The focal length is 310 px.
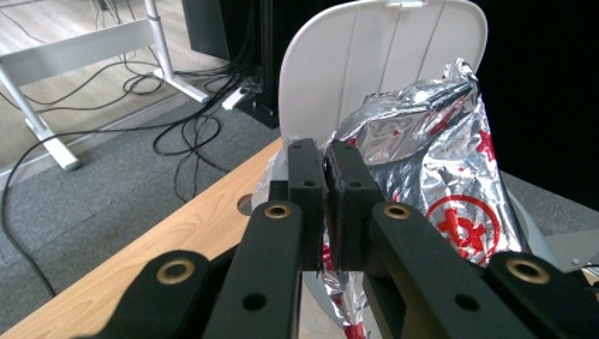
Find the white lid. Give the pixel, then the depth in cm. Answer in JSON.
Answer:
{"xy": [368, 64], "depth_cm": 22.0}

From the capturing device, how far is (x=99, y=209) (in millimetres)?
1231

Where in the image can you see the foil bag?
[440, 175]

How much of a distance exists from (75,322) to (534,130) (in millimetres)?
1461

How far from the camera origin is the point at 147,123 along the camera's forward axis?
162.5cm

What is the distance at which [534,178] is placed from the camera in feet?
4.20

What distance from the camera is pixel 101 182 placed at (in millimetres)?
1325

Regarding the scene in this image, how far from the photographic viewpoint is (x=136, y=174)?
1371 millimetres

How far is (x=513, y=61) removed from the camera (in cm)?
106.2

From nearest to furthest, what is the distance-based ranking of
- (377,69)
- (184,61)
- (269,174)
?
(377,69) → (269,174) → (184,61)

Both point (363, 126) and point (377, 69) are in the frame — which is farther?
point (377, 69)

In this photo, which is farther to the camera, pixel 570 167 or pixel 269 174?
pixel 570 167

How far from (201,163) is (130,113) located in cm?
58.6

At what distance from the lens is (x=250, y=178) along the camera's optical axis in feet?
1.89

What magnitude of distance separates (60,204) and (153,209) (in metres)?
0.38

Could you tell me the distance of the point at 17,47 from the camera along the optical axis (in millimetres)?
2070

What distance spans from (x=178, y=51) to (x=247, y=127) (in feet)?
3.40

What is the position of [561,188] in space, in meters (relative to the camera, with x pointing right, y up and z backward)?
(1.074, -0.080, -1.235)

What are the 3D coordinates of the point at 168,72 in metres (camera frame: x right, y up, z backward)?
(-0.796, 0.593, -1.877)
